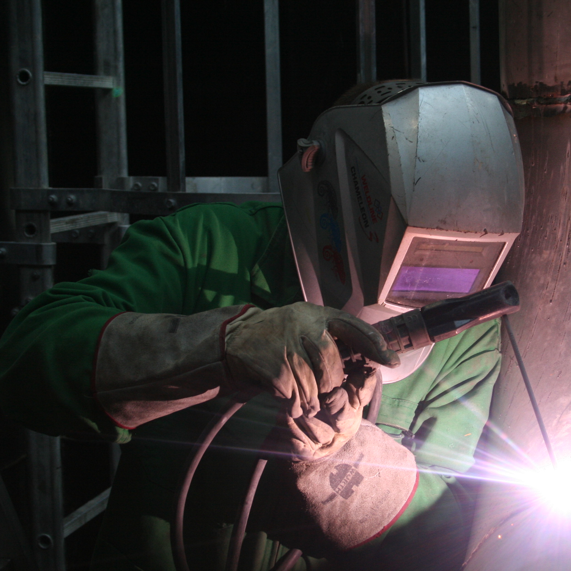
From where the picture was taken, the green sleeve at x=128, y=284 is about 94.8cm away.
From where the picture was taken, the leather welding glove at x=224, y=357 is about 80.2cm away.
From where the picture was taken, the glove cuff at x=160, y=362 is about 80.9cm away.
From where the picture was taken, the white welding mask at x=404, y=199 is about 84.9cm away.
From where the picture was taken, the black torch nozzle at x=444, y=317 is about 79.7cm away.
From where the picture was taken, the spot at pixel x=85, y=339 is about 83.1cm away.
